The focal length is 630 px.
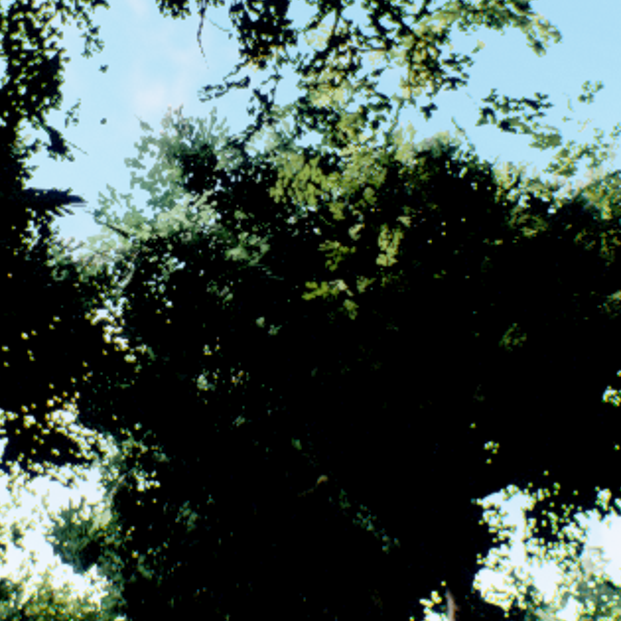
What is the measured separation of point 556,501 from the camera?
38708 millimetres

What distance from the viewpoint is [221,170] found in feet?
104

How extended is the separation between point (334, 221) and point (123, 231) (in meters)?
9.98

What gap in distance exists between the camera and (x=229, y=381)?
27377 mm

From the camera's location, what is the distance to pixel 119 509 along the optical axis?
39811 mm

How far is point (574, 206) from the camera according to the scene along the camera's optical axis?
109 feet

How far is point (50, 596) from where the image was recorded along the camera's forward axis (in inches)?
3191

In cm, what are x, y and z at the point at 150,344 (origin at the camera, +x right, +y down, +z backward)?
(-777, 151, -2996)

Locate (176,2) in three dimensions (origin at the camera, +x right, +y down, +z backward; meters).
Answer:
(-1.70, -3.92, -7.38)

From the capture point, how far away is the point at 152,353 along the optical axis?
33.1m

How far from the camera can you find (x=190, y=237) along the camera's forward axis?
98.0 ft

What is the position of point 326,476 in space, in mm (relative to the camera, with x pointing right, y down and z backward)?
(400, 7214, -30572)

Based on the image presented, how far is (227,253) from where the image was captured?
1091 inches
